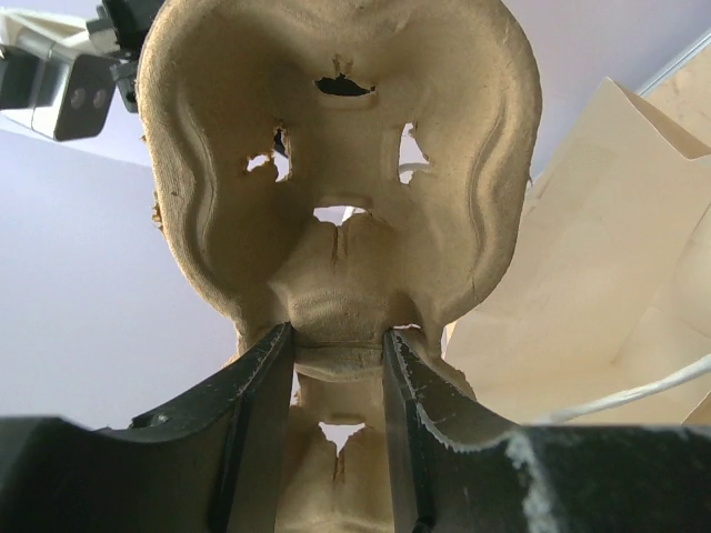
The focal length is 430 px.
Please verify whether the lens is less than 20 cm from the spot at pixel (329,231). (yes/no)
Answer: yes
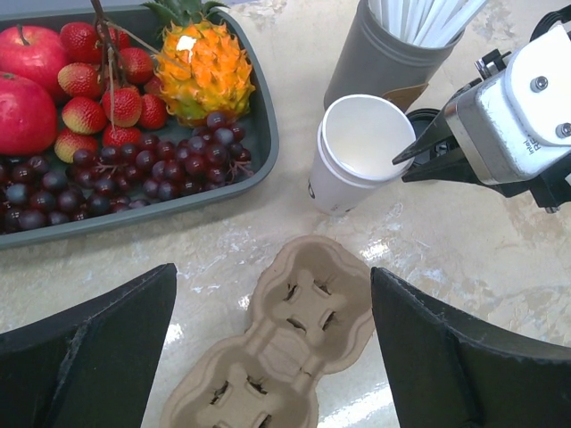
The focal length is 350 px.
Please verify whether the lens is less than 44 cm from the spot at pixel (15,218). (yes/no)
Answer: yes
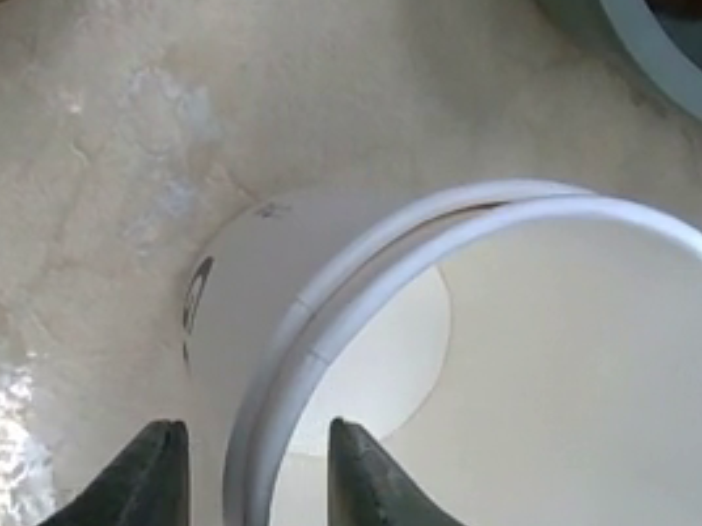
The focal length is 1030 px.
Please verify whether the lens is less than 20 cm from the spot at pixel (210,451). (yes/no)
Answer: no
